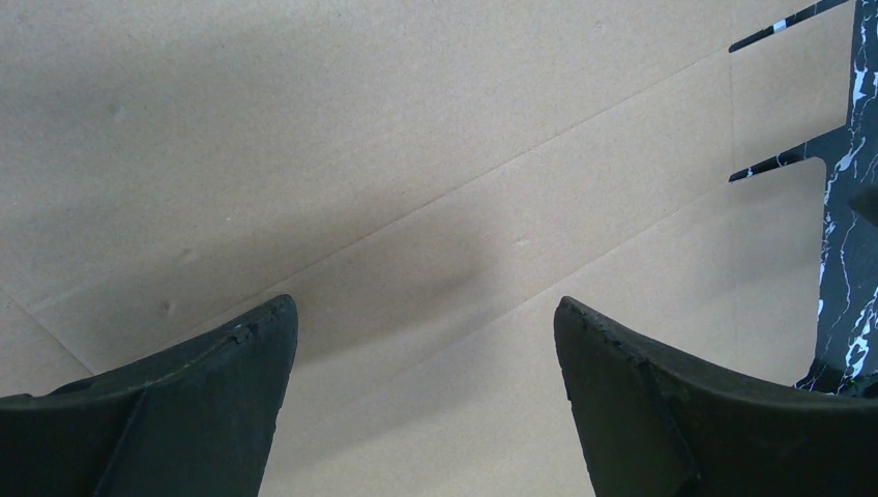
How distant is the cardboard located at (425,165) from the gripper fingertips in metres? Answer: Around 0.047 m.
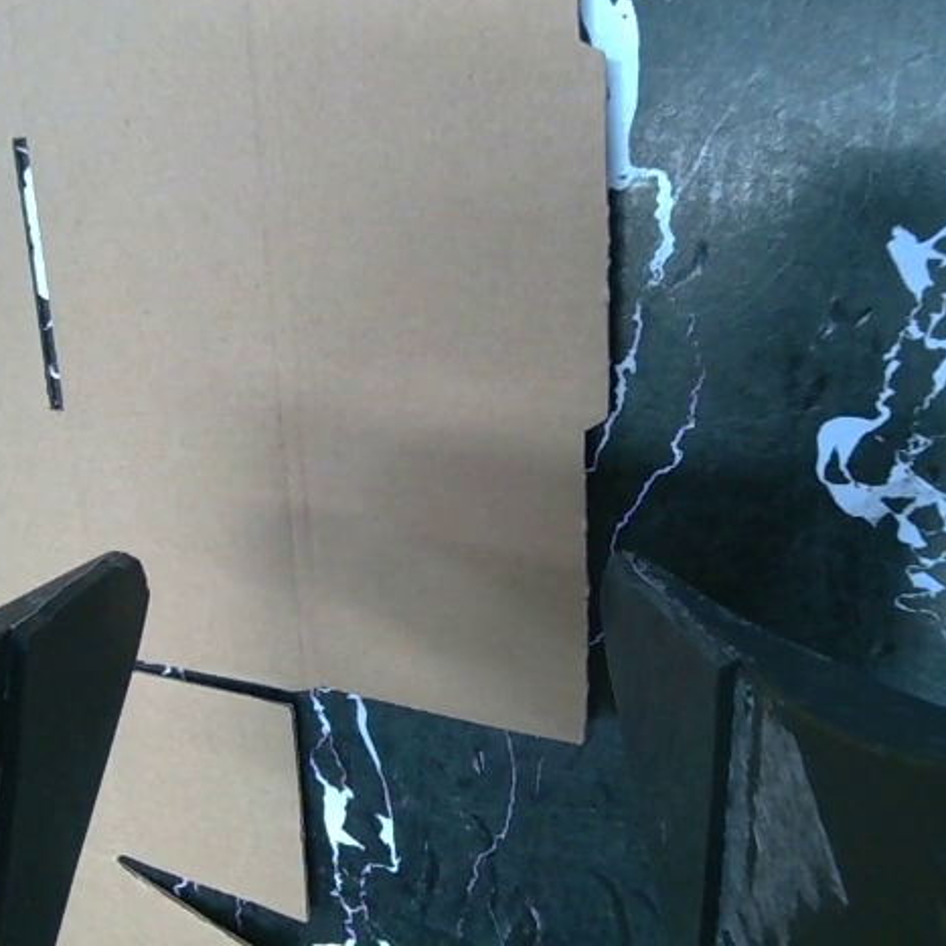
How distant is the cardboard located at (312,136) from the gripper fingertips in metres? Answer: Around 0.080 m.
